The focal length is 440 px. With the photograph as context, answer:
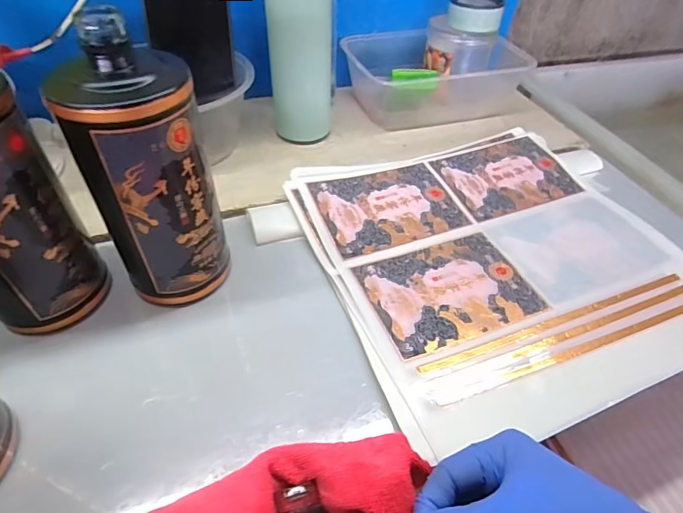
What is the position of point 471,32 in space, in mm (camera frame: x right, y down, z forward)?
(158, -271, 529)

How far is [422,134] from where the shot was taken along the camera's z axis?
0.530 meters

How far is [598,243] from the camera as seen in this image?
403 millimetres

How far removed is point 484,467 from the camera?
234mm

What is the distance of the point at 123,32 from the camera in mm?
238

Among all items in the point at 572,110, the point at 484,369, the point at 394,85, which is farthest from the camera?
the point at 572,110

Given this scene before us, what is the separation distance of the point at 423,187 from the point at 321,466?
29.2 centimetres

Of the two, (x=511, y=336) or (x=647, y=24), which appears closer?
(x=511, y=336)

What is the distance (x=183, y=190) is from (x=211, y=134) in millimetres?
199

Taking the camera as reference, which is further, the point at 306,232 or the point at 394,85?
the point at 394,85

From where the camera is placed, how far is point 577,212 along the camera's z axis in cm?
43.1

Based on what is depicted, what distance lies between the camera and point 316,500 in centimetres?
23.8

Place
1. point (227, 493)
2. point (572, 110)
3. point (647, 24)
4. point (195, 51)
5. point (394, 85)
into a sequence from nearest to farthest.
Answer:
point (227, 493), point (195, 51), point (394, 85), point (572, 110), point (647, 24)

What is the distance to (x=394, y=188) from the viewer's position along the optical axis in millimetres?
441

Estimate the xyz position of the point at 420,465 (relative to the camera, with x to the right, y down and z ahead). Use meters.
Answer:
(0.045, 0.120, 0.251)

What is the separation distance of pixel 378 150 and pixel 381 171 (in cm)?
4.6

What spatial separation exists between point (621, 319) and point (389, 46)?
0.437m

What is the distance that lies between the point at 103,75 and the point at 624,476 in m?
0.496

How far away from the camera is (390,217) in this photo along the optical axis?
415mm

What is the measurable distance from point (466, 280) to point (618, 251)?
0.154m

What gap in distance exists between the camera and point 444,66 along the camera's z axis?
53.7 cm

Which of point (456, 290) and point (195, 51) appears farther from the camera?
point (195, 51)

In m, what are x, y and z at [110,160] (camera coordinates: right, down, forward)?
(-0.130, -0.054, 0.246)
